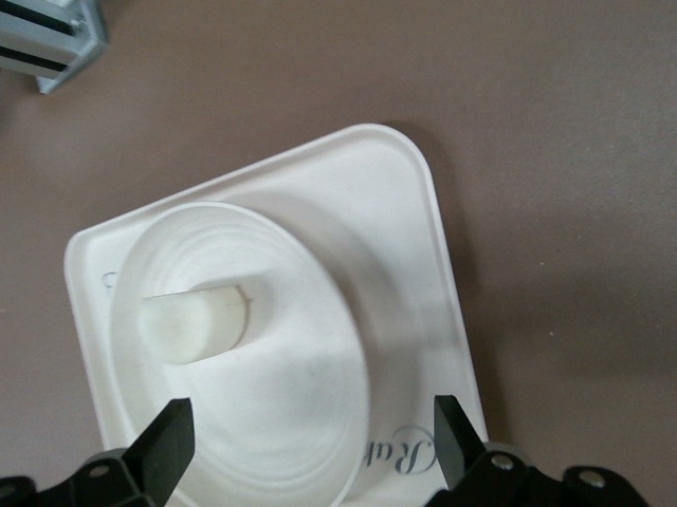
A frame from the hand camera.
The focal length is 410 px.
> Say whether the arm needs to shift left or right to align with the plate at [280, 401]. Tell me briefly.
Confirmed: left.
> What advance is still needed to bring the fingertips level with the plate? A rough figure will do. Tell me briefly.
0.09 m forward.
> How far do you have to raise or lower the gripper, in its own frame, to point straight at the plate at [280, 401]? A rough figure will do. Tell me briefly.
Go 0.04 m down.
